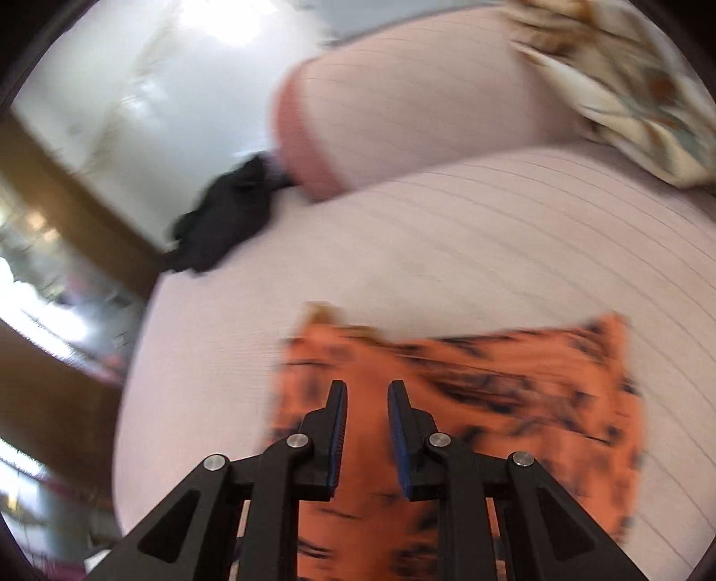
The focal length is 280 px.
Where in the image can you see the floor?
(45,379)

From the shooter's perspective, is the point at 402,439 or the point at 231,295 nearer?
the point at 402,439

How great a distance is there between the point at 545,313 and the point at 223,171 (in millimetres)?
940

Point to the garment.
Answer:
(514, 393)

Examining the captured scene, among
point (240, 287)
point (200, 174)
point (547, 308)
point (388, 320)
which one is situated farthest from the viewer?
point (200, 174)

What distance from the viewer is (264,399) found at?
28.9 centimetres

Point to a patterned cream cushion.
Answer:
[627,98]

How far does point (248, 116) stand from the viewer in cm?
55.5

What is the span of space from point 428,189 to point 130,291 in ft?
3.508

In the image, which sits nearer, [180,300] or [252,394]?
[252,394]

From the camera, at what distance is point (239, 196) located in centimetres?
44.5

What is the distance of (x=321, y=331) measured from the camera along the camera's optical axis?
211 mm

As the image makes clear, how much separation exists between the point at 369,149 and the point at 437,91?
0.136 metres

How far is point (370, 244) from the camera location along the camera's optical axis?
336 mm

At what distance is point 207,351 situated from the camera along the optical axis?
0.409 m

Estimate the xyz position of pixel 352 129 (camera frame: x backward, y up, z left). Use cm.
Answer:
(-33.8, 27.0, 1.6)

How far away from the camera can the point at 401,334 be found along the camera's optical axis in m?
0.249

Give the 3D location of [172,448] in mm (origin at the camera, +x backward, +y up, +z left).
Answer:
(-341, -231, 325)

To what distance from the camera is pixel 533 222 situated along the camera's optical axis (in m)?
0.232

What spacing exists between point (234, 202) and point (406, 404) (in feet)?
1.636
